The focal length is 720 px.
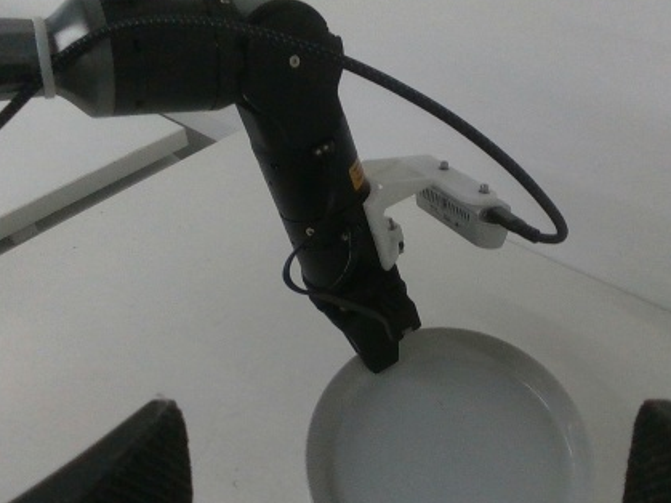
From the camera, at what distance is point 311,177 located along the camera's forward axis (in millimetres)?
388

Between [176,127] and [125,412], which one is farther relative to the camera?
[176,127]

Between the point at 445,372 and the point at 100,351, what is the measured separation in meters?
0.29

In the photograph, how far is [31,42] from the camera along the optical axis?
12.60 inches

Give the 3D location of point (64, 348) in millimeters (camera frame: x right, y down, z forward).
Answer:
(-230, 83, 630)

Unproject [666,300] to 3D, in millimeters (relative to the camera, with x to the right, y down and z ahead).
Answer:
(289, 43, 621)

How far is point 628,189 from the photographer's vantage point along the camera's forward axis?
0.59m

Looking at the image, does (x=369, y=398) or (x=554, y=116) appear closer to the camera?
(x=369, y=398)

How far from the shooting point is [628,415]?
0.54m

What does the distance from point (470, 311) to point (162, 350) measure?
0.27m

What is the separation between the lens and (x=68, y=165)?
852 millimetres

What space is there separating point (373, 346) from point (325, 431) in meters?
0.08

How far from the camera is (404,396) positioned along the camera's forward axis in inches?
22.22

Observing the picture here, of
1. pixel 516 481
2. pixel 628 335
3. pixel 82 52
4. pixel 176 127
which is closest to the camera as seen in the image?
pixel 82 52

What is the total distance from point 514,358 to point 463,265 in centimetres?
14.0

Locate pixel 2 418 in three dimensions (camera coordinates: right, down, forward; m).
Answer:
(-0.258, 0.130, 0.577)

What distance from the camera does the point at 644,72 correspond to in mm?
532

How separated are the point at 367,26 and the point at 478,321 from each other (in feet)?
0.99

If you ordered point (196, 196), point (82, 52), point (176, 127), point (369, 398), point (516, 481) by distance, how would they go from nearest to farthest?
point (82, 52), point (516, 481), point (369, 398), point (196, 196), point (176, 127)

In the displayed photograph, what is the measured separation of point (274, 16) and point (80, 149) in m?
0.60

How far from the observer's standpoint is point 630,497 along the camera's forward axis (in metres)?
0.12

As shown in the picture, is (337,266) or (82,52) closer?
(82,52)

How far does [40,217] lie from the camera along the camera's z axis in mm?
817
